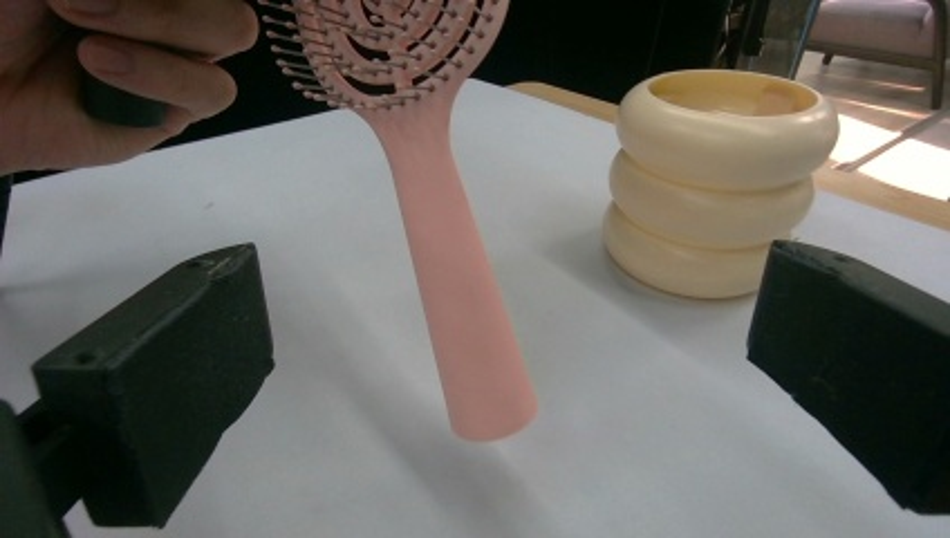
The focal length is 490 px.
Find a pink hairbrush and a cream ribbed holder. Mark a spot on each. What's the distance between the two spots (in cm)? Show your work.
Pink hairbrush: pixel (382, 59), depth: about 13.4 cm
Cream ribbed holder: pixel (727, 133), depth: about 20.9 cm
Difference in the image plane: about 13.5 cm
Depth difference = 20.9 - 13.4 = 7.5 cm
Straight-line distance = sqrt(difference in the image plane^2 + depth difference^2) = sqrt(13.5^2 + 7.5^2) = 15.4 cm
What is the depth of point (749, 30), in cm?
129.3
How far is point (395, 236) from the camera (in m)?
0.329
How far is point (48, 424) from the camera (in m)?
0.055
